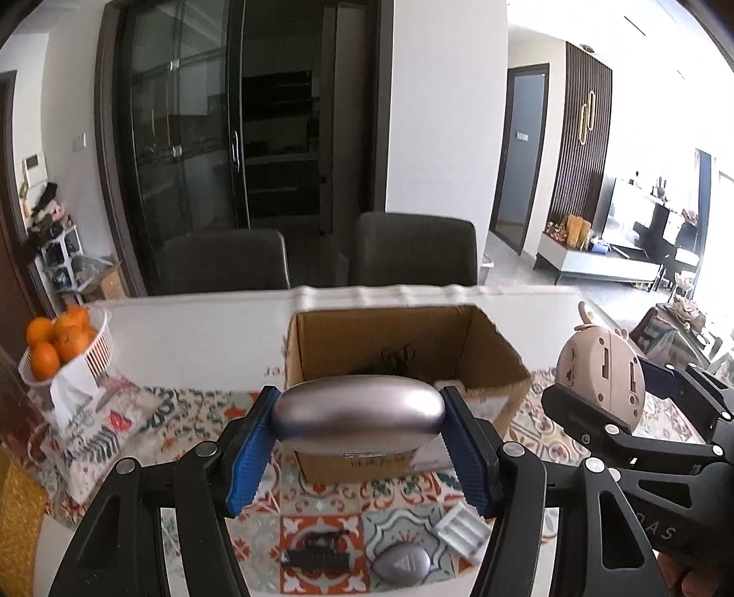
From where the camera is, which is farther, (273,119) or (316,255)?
(273,119)

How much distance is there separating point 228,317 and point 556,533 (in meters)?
0.689

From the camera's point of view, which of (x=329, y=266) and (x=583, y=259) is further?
(x=583, y=259)

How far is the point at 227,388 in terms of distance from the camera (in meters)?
0.423

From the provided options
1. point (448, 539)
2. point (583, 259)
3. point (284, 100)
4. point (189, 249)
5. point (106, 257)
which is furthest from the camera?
point (284, 100)

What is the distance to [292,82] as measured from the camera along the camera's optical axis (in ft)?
8.517

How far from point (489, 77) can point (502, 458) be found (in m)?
1.668

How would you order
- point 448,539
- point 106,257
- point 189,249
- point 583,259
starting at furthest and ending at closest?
point 583,259 → point 106,257 → point 189,249 → point 448,539

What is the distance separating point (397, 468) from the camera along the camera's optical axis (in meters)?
0.293

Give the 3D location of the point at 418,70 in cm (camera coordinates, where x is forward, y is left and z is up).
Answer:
(107.8, -24.5, 107.1)

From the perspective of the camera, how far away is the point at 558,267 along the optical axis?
2.265 m

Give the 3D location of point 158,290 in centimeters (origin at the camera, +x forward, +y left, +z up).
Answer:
(162.1, 137.7, 7.5)

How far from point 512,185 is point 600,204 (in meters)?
1.313

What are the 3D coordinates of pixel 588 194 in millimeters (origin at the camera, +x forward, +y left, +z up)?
(2260, -2232, 1086)

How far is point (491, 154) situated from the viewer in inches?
52.88

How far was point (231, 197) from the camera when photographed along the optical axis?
1.431 metres

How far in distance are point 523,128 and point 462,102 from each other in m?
2.709

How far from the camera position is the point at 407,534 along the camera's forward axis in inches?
10.00

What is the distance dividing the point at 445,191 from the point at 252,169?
2.442 m

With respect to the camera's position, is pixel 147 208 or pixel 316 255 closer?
pixel 147 208

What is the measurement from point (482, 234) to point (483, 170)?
0.382m

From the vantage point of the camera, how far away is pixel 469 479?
2.76 inches

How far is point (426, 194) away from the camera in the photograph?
1.439 metres
